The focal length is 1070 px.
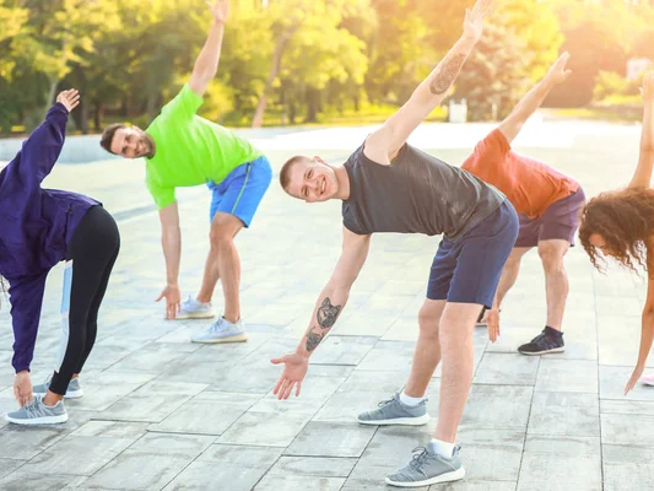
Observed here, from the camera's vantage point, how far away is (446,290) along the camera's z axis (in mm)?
4935

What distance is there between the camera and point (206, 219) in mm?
13926

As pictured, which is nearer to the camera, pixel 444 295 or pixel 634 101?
pixel 444 295

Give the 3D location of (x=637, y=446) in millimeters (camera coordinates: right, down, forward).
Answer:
(1430, 924, 4889)

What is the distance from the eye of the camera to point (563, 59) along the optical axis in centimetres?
576

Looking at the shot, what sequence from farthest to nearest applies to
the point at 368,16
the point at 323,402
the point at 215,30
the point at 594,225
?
the point at 368,16
the point at 215,30
the point at 323,402
the point at 594,225

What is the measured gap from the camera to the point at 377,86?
69.5m

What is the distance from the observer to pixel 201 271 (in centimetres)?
991

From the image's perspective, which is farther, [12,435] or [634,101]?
[634,101]

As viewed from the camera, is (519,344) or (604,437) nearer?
(604,437)

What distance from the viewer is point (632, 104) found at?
200 ft

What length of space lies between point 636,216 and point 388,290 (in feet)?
14.4

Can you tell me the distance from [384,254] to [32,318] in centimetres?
632

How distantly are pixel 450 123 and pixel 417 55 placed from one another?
19.4m

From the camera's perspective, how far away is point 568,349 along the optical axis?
22.4 ft

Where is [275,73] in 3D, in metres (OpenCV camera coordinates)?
(-2.42, -8.09, 50.00)

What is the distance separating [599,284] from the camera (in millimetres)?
9175

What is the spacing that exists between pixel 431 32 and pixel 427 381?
65.1 m

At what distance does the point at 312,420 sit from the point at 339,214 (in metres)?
9.39

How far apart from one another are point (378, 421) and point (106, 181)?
44.2 feet

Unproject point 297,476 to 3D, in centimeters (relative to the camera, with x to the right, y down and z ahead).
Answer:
(-13, 100, 459)

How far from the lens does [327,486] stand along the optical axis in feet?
14.6

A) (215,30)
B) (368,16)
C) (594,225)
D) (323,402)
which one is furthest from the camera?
(368,16)
